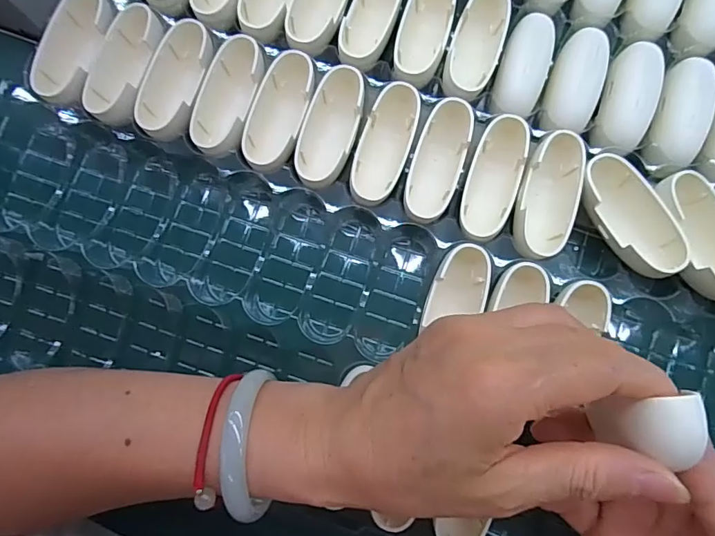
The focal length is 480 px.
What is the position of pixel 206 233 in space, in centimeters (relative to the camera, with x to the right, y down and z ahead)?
(-8.8, -2.0, 27.5)

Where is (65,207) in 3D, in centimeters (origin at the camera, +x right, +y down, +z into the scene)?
(-17.1, -3.5, 27.9)

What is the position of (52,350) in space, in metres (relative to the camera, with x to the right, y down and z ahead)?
(-0.171, 0.046, 0.267)

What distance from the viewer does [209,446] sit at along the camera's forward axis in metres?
0.185

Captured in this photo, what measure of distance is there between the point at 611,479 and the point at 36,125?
338 mm

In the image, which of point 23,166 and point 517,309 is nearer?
point 517,309

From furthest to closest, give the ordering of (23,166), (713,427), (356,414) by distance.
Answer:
(23,166), (713,427), (356,414)

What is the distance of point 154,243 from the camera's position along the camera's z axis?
0.275 meters

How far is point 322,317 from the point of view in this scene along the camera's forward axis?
0.888 ft

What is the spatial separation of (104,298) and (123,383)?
0.087m

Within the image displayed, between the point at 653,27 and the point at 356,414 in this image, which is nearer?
the point at 356,414

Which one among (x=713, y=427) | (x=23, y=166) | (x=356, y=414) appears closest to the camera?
(x=356, y=414)

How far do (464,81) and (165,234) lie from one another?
0.647 feet

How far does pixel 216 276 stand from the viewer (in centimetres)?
27.5

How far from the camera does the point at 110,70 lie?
0.908ft

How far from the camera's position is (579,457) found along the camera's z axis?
0.533ft

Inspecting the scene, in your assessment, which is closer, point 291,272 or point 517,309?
point 517,309

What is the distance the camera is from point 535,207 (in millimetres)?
275

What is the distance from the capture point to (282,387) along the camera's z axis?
0.669ft

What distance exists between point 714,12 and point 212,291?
1.077 ft

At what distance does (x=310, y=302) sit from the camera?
27.3cm

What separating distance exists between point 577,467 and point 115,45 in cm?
31.4

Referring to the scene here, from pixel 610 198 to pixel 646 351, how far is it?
87 mm
